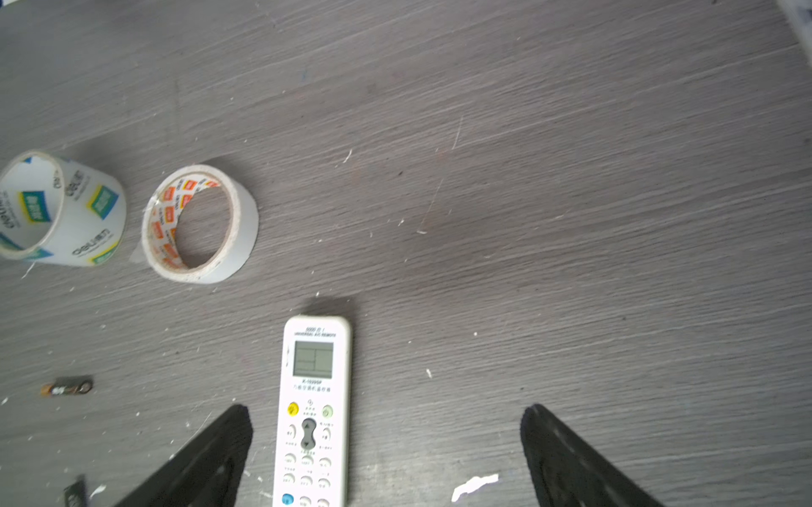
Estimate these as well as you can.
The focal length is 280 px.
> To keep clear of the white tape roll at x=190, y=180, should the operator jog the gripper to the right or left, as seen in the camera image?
right
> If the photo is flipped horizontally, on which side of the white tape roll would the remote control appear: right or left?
left
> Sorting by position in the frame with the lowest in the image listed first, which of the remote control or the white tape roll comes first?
the remote control
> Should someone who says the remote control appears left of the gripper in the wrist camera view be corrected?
no
